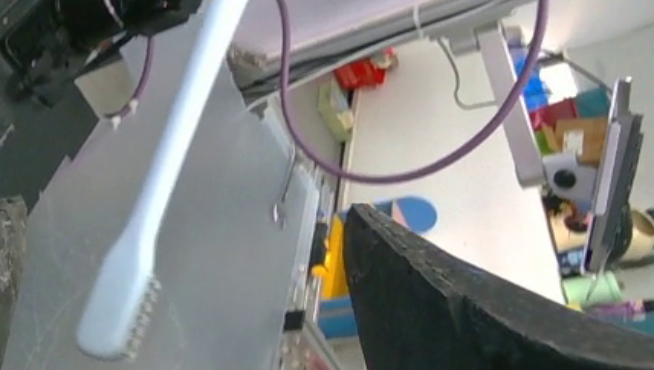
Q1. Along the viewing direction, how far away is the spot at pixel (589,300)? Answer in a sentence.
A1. It's about 275.2 centimeters away.

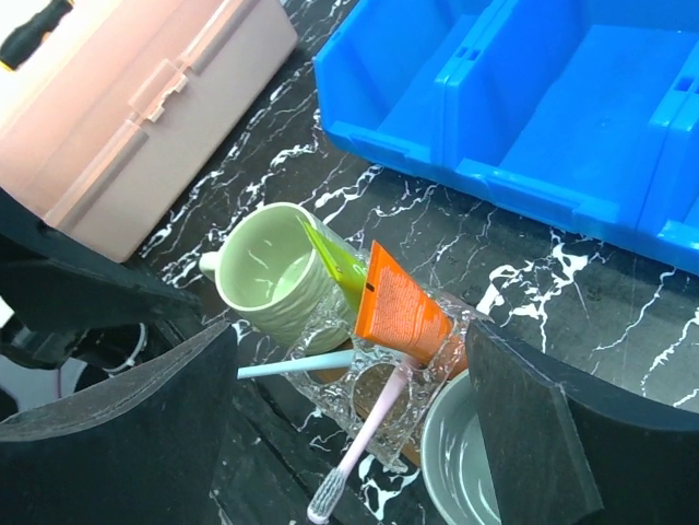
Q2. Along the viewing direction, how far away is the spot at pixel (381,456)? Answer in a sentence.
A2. It's about 25.3 centimeters away.

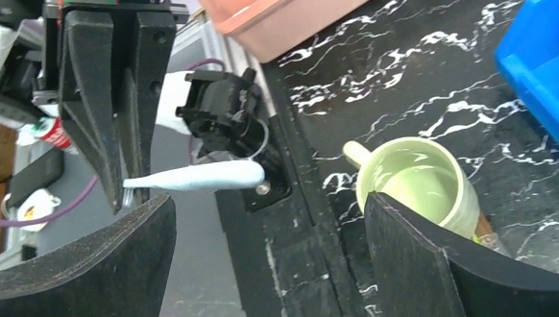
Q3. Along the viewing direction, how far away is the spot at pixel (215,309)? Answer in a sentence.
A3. It's about 53.3 centimeters away.

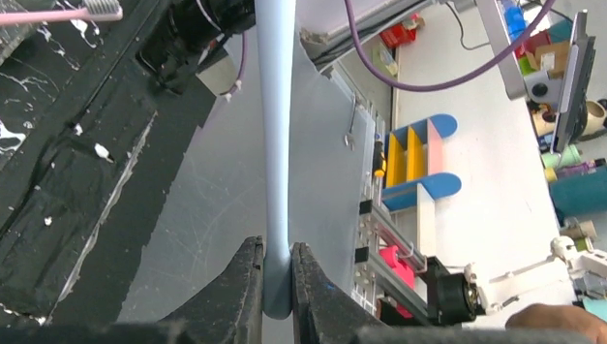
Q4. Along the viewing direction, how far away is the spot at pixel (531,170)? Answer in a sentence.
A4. It's about 241.9 centimeters away.

